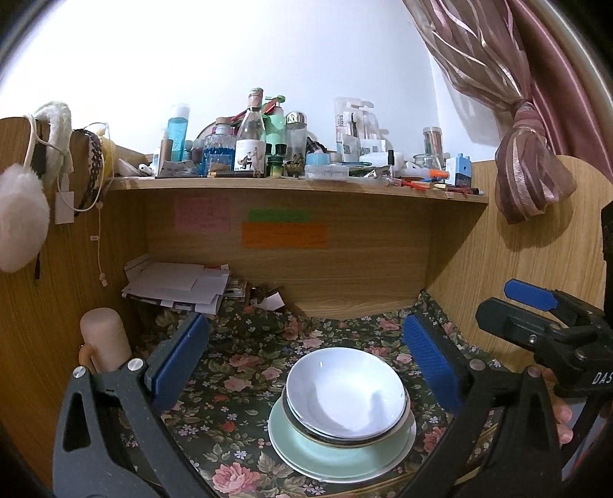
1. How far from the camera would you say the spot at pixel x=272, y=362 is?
16.5 inches
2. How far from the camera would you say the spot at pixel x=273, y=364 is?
16.2 inches
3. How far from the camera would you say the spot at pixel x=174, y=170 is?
13.2 inches
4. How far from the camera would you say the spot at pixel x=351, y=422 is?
8.9 inches
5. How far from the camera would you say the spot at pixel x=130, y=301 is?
15.5 inches
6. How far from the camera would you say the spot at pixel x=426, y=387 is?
12.4 inches
